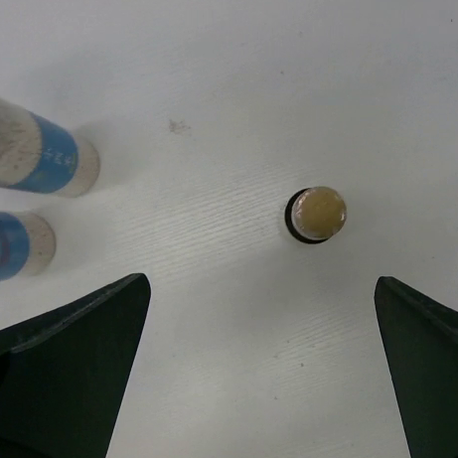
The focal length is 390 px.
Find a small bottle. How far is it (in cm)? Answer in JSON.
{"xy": [14, 148], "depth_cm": 23.7}
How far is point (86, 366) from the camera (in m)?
0.102
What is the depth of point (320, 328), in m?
0.354
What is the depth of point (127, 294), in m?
0.130
